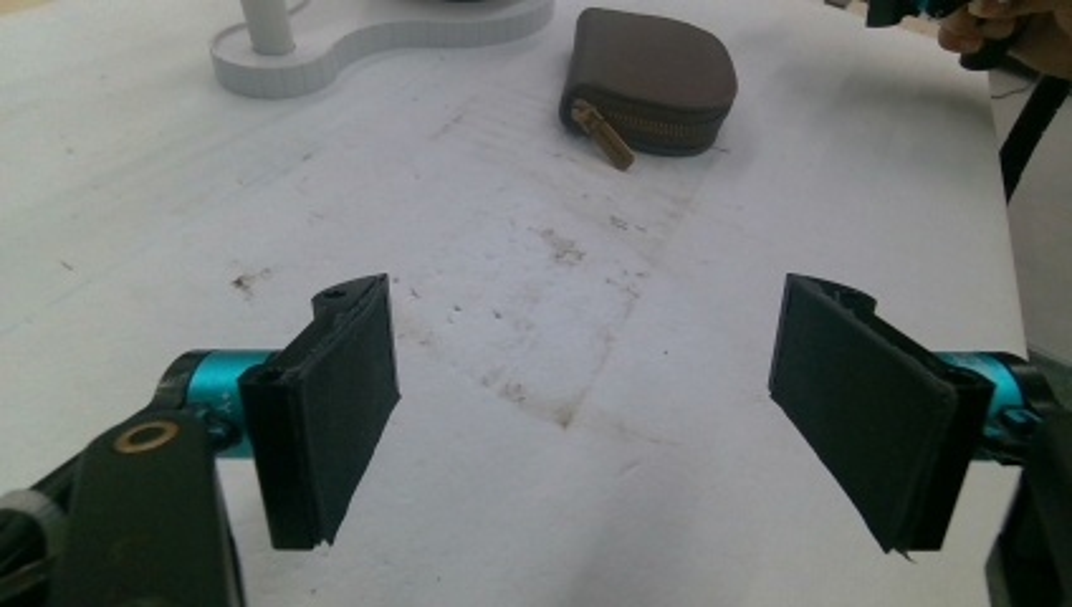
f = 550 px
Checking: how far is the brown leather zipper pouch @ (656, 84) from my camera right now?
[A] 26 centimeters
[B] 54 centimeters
A
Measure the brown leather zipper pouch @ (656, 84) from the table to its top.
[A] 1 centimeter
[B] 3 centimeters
B
